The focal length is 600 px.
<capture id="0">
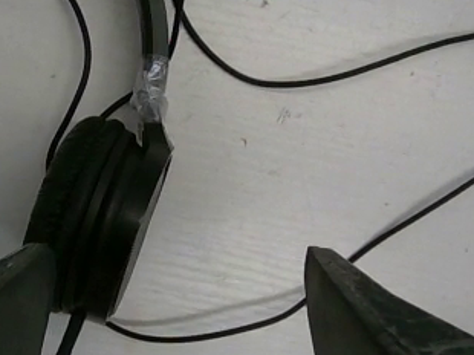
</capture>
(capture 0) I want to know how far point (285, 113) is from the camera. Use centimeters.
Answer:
approximately 25.0 cm
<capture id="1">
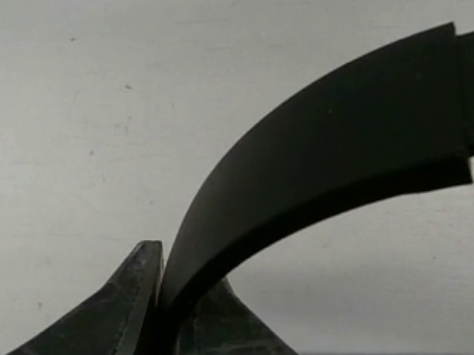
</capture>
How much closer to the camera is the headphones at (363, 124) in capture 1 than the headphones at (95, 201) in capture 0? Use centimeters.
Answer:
10.4 cm
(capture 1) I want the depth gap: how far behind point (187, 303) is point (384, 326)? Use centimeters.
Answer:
approximately 20.4 cm
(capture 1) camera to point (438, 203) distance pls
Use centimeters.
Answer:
approximately 29.9 cm
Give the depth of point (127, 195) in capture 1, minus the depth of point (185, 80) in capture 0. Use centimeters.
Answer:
9.3 cm
